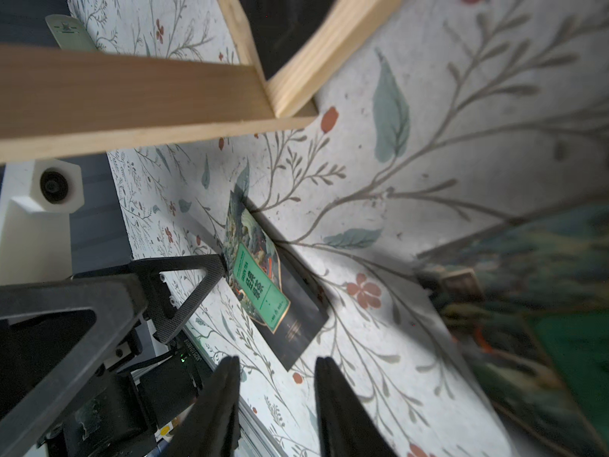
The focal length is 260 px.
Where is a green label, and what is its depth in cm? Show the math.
Pixel: (268, 300)
Edge pixels: (236, 258), (282, 318)
Size in the image = √((282 - 236)² + (318 - 258)²) = 76 px
Real size ≈ 4.8 cm
Depth = focal length · real size / size in the image = 260 · 4.8 / 76 = 16.4 cm
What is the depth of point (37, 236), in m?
0.16
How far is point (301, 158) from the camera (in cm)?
11.5
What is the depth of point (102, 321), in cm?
9.6
